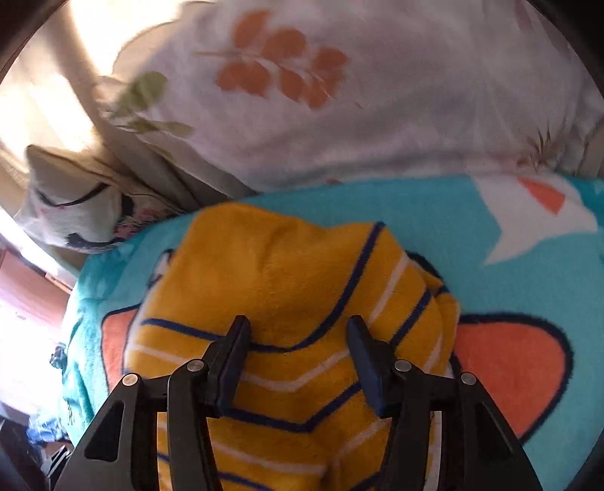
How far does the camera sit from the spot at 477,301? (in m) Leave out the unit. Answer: 0.115
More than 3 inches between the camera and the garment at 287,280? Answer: Yes
